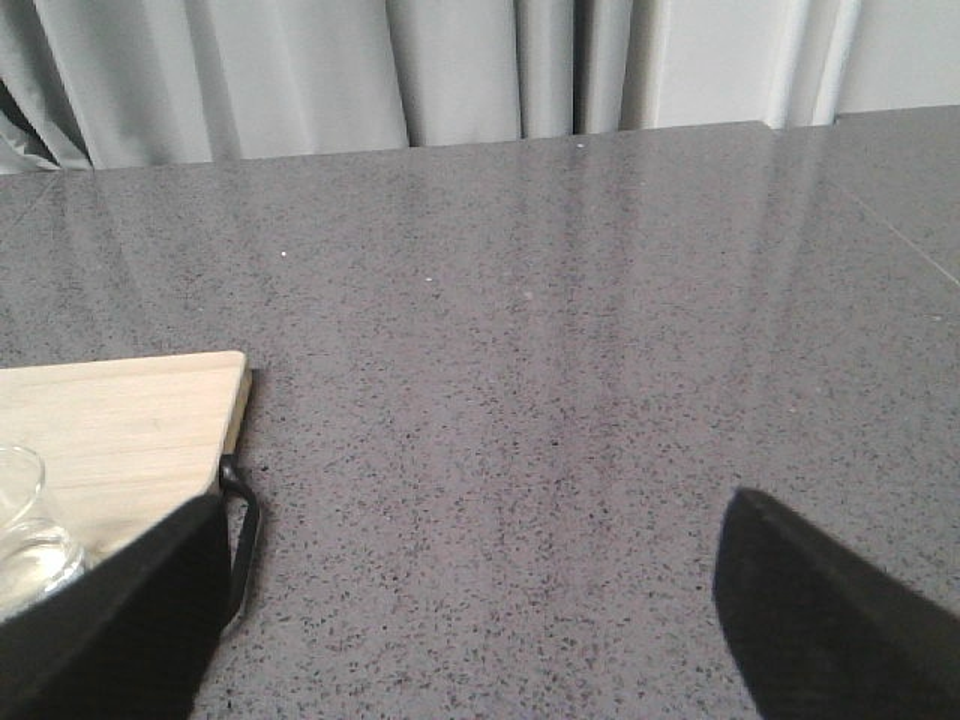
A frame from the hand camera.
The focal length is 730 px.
**Question:** What is the projected distance from the fingertips to the wooden cutting board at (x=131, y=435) along the approach direction (cm)?
**Answer:** 23.4 centimeters.

**Question:** Figure out whether the wooden cutting board lies left or right of the hand.
**Answer:** Left.

